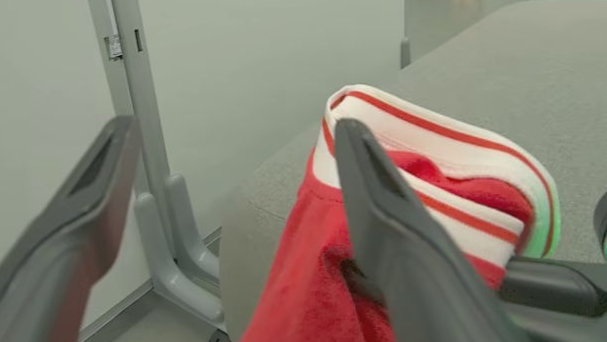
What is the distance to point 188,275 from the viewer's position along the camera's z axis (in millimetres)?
829

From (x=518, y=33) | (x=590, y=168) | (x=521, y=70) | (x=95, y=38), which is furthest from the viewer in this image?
(x=518, y=33)

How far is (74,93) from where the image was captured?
0.614m

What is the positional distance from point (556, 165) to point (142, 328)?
643 mm

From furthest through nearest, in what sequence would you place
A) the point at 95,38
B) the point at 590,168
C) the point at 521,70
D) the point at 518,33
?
the point at 518,33 → the point at 521,70 → the point at 95,38 → the point at 590,168

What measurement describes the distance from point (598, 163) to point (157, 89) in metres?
0.557

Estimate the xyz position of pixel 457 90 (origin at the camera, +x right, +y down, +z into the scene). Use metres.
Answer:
(0.208, -0.111, 0.698)

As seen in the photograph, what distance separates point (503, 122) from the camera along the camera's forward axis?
0.597 meters

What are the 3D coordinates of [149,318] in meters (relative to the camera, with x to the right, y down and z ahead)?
(-0.258, 0.248, 0.828)

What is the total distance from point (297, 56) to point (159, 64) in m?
0.364

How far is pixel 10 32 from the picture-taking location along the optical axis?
52.1 centimetres

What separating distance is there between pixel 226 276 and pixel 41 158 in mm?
282

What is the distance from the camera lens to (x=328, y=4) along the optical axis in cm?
106.6

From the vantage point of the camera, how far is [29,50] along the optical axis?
54.7 cm

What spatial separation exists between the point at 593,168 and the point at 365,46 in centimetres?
80.7

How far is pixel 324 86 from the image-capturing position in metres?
1.118

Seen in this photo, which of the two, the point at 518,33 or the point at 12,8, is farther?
the point at 518,33

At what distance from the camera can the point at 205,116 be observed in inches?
32.54

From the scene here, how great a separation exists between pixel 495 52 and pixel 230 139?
465 mm

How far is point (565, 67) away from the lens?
72.7 centimetres

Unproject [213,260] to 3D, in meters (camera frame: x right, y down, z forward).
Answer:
(-0.151, 0.150, 0.833)

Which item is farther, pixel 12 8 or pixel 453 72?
pixel 453 72
